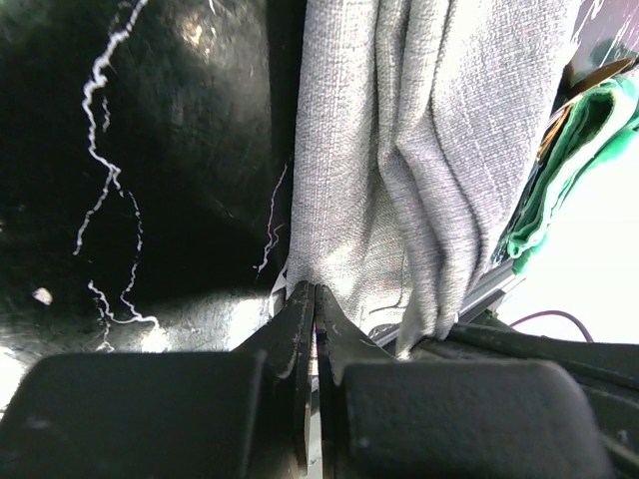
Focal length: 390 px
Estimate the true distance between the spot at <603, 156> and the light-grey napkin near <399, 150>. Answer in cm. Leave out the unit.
35.6
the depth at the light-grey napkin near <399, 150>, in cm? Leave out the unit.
12.1
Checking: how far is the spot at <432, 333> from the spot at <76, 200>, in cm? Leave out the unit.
10.2
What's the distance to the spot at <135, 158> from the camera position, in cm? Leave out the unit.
8.1
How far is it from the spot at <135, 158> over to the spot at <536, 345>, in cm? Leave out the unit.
10.9
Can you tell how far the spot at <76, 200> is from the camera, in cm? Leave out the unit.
7.7
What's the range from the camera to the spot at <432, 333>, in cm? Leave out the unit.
12.2
